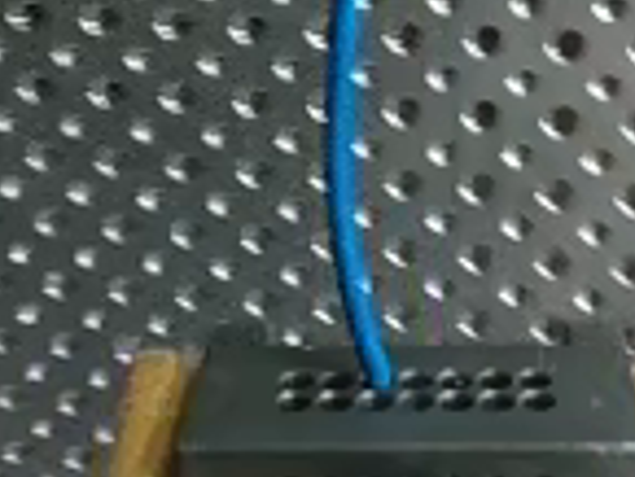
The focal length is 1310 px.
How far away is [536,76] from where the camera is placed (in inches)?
12.63

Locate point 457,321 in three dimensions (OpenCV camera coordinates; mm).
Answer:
(38, 22, 354)

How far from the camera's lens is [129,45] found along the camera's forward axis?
340 millimetres

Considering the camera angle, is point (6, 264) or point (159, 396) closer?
point (159, 396)

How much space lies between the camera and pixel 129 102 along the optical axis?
1.139ft

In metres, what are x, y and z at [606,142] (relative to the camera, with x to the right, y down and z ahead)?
(0.071, -0.024, 0.321)

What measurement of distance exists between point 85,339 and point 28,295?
20 mm

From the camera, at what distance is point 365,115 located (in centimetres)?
33.3

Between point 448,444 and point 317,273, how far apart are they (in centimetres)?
24.9

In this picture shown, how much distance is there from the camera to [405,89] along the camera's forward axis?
12.86 inches

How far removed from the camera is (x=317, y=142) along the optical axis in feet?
1.113

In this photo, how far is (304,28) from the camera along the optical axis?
0.326m

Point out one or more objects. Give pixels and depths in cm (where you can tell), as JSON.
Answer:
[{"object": "cable", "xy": [352, 41]}, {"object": "connector", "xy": [413, 444], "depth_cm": 10.8}]

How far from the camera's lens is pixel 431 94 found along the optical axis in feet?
1.068

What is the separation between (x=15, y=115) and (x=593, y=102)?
0.503 ft

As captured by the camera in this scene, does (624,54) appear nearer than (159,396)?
No

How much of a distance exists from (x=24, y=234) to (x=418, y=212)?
11.2 centimetres

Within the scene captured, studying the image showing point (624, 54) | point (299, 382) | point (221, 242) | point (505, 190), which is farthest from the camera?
point (221, 242)
